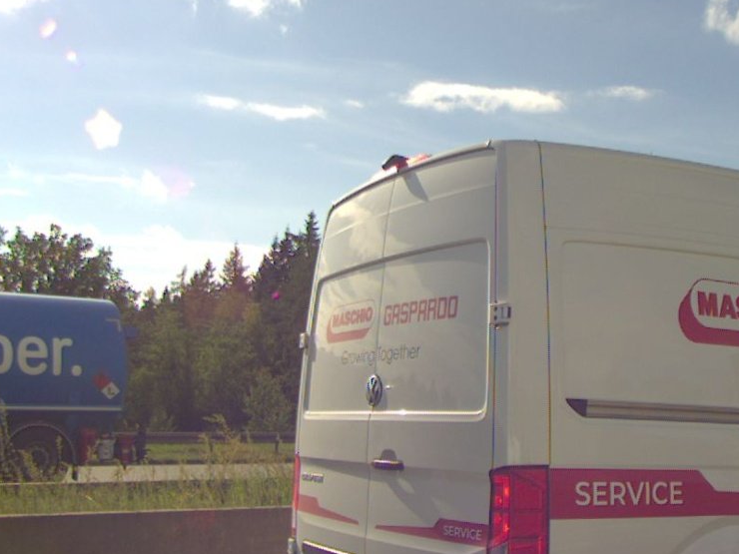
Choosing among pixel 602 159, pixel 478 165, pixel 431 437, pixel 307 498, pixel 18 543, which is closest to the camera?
pixel 307 498

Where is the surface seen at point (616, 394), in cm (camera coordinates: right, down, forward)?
(98, 44, 384)

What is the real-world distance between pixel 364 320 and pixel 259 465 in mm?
596

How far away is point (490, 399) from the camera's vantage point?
346 centimetres

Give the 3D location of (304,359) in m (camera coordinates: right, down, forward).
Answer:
(-0.21, 0.26, 3.21)

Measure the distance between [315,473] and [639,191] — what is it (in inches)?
72.6

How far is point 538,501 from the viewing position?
3.51 m

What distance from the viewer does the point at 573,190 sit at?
3879mm

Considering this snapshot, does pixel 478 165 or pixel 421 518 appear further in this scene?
pixel 478 165

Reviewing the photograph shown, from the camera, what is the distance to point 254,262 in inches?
134

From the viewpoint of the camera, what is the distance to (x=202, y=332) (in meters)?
3.61

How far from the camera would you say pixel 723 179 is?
445 cm

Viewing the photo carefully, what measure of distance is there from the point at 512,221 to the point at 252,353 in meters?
1.11

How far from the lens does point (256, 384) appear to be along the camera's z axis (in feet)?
10.8

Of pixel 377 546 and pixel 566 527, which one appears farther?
pixel 566 527

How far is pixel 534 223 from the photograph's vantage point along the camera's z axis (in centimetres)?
379

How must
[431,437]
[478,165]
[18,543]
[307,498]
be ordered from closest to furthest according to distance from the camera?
1. [307,498]
2. [431,437]
3. [478,165]
4. [18,543]

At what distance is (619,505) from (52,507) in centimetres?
399

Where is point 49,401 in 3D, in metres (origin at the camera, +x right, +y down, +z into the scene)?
(-5.42, 2.03, 16.62)

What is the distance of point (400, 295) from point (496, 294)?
389 millimetres

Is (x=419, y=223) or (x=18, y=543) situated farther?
(x=18, y=543)

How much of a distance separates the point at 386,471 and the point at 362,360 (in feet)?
1.21

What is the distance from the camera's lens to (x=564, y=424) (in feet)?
12.0
